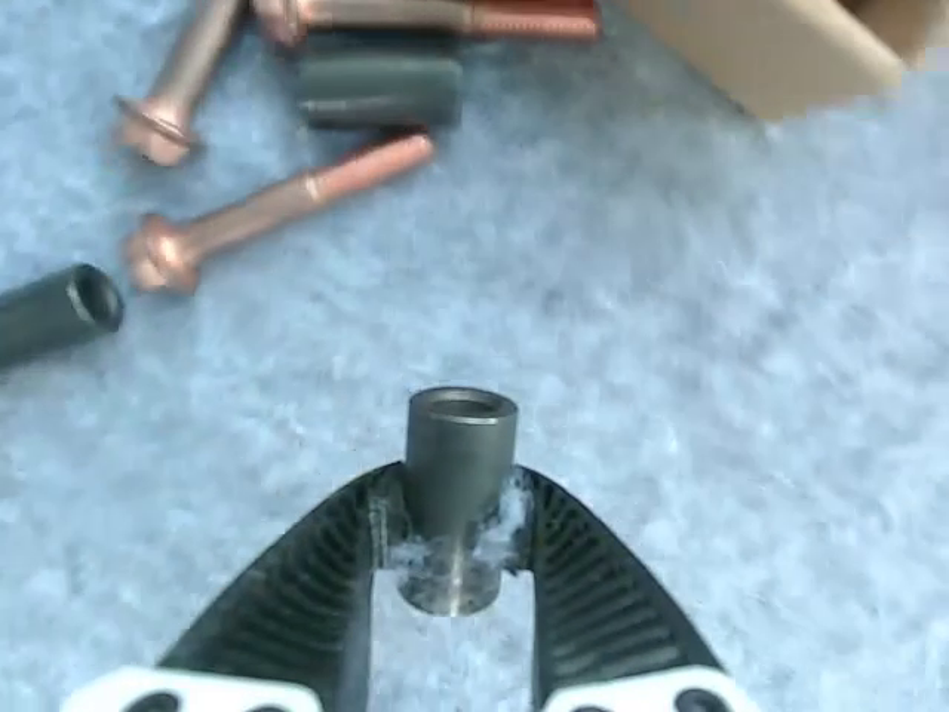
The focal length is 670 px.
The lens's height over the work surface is 16.6 centimeters.
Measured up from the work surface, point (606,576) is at 7.9 centimeters.
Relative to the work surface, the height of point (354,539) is 7.1 centimeters.
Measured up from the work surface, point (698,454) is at 0.0 centimeters.
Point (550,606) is 8.4 centimeters above the work surface.
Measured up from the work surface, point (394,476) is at 5.6 centimeters.
